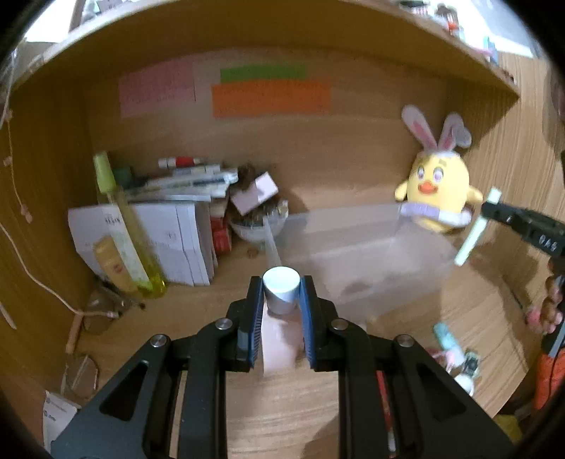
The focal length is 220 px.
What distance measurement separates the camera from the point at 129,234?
21.7cm

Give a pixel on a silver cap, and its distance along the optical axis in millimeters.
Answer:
(280,287), 113 millimeters

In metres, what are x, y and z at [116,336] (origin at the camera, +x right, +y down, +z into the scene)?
(-0.235, 0.151, 0.210)

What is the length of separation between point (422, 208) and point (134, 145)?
1.815 feet

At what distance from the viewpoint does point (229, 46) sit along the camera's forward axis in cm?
25.4

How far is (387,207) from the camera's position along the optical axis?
0.351 m

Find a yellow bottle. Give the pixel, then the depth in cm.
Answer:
[141, 240], 24.6 cm

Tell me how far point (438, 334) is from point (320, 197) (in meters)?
0.343

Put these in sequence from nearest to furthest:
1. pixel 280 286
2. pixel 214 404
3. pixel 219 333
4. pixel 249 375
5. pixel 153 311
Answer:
pixel 214 404
pixel 219 333
pixel 280 286
pixel 249 375
pixel 153 311

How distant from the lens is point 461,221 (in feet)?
1.023

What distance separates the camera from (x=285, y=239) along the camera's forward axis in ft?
1.110

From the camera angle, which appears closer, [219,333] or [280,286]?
[219,333]

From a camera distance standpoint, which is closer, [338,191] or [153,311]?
[153,311]

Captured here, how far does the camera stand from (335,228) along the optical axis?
349 millimetres

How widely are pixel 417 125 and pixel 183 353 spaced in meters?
0.514

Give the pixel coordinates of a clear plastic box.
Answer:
(357,247)

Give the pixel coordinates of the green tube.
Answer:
(474, 232)

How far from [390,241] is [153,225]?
0.398 metres

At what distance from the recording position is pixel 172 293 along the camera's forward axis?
28.7 centimetres

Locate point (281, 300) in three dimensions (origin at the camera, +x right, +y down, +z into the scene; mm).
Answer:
(-1, 38, 113)

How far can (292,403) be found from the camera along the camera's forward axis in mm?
168
